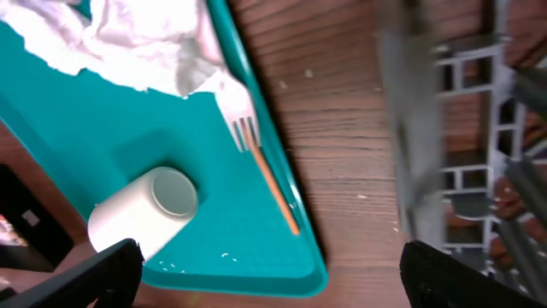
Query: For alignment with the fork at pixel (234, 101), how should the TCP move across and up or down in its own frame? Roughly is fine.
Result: left 3 cm, up 2 cm
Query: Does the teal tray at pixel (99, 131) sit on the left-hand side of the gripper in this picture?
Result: yep
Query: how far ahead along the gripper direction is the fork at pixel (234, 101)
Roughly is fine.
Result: approx. 13 cm
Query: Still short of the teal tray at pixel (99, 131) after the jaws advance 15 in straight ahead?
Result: nope
